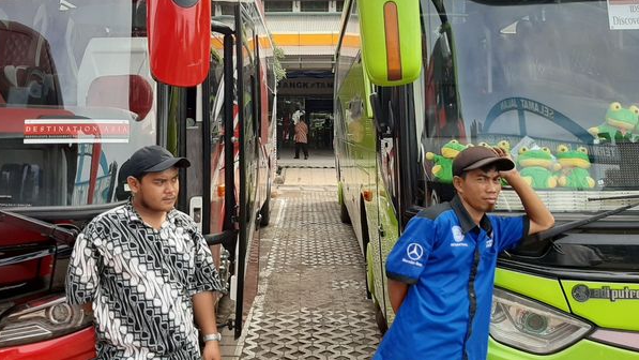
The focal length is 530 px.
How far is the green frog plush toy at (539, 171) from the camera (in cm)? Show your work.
Edge pixels: (537, 146), (537, 189)
Physical size ≈ 20.5 cm
Size in the image = 189 - 146 = 43 px
Depth = focal length · physical size / size in the image = 530 · 20.5 / 43 = 252.7 cm
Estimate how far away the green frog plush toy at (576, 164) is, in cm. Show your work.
Edge pixels: (579, 146), (579, 190)
Physical size ≈ 20.7 cm
Size in the image = 190 - 146 = 44 px
Depth = focal length · physical size / size in the image = 530 · 20.7 / 44 = 249.3 cm
